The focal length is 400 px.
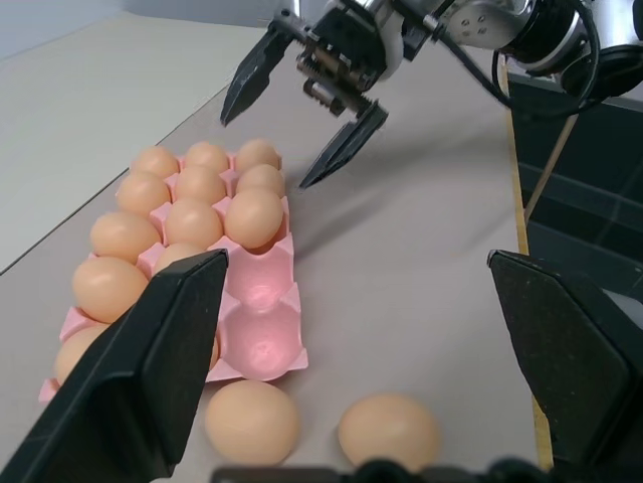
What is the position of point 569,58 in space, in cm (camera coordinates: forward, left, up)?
(31.2, -20.0, 14.9)

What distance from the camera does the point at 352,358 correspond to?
0.242 m

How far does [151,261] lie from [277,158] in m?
0.153

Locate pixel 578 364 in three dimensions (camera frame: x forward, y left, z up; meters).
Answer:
(0.069, -0.046, -0.022)

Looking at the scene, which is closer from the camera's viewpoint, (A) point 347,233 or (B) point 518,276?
(B) point 518,276

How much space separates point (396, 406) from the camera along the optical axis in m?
0.191

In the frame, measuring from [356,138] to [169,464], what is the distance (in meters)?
0.232

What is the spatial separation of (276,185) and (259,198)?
0.114 feet

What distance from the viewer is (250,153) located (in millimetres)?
340

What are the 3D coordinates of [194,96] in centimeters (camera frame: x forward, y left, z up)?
(53.2, 17.2, 20.0)

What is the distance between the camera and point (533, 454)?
20.3 centimetres

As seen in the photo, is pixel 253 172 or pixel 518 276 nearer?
pixel 518 276

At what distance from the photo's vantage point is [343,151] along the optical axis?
0.268 metres

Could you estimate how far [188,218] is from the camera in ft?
0.876

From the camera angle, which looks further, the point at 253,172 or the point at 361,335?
the point at 253,172

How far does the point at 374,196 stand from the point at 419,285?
0.110m

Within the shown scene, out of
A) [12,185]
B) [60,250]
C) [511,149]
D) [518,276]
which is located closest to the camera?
[518,276]

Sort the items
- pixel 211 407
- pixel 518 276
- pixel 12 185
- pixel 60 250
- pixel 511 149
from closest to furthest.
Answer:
pixel 518 276 < pixel 211 407 < pixel 60 250 < pixel 12 185 < pixel 511 149

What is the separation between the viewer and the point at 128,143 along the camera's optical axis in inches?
17.12

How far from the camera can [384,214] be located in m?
0.345

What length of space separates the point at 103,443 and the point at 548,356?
81mm

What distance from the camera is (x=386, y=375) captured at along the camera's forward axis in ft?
0.765

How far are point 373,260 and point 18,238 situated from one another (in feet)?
0.937
